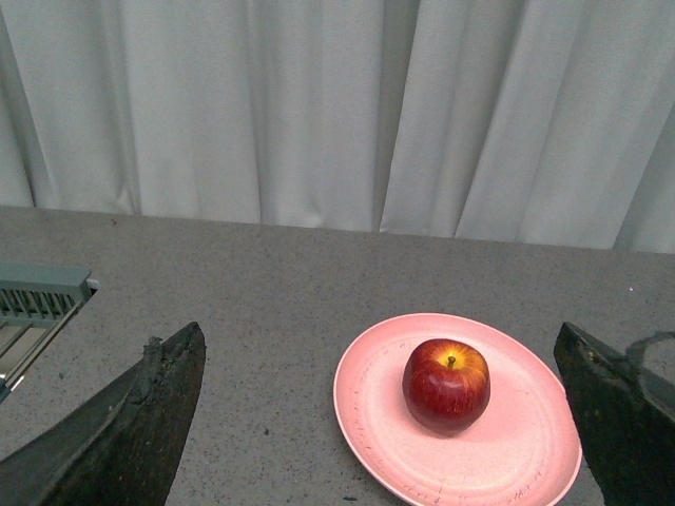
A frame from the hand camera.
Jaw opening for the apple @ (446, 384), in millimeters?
Approx. 72 millimeters.
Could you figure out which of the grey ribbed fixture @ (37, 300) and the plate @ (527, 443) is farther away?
The grey ribbed fixture.
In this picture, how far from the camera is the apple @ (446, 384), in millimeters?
Approx. 352 millimeters.
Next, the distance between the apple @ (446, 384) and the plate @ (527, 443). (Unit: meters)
Approx. 0.108 meters.
